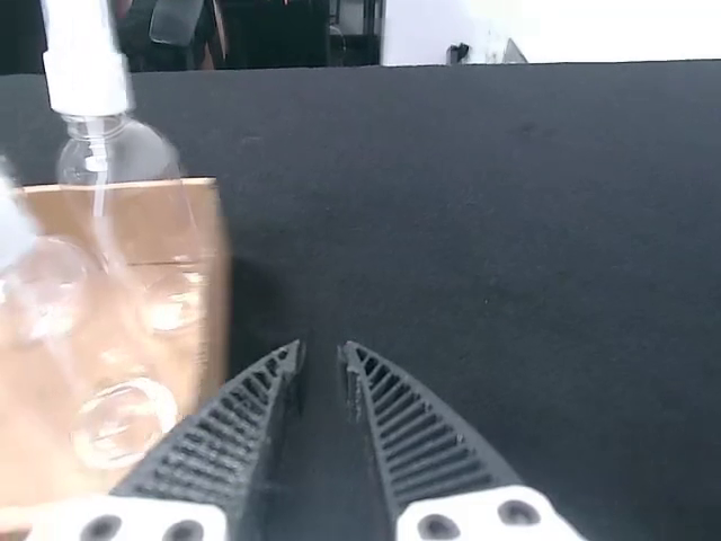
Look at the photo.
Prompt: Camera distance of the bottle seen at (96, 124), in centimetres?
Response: I'd say 17.7 cm.

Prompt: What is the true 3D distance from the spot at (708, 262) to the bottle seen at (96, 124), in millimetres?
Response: That's roughly 294 mm.

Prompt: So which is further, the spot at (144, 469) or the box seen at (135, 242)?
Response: That would be the box seen at (135, 242).

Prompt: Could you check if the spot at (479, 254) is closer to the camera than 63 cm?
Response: yes

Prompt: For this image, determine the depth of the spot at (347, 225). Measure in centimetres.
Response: 29.4 cm, roughly.

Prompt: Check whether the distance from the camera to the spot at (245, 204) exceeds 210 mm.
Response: yes

